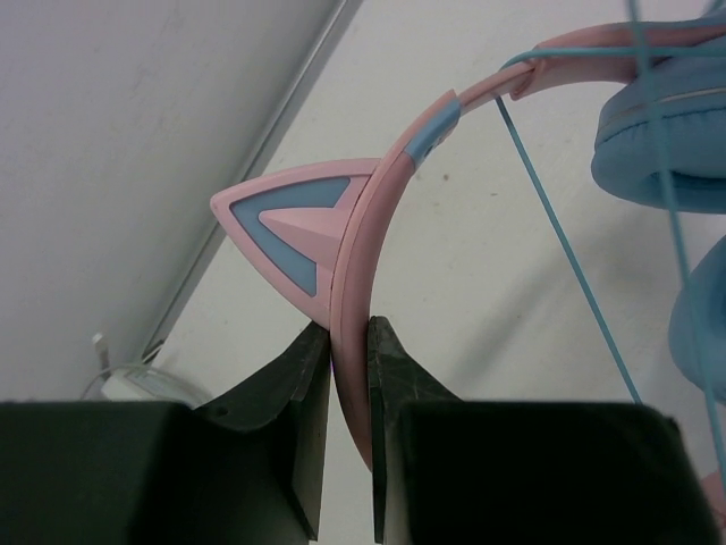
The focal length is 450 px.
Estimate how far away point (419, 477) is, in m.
0.03
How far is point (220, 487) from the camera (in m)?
0.05
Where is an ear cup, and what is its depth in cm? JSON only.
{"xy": [689, 84], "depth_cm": 13.5}
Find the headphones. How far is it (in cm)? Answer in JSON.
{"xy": [309, 224], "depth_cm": 13.6}
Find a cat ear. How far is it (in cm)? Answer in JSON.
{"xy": [286, 218], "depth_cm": 13.7}
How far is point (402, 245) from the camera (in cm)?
39.6
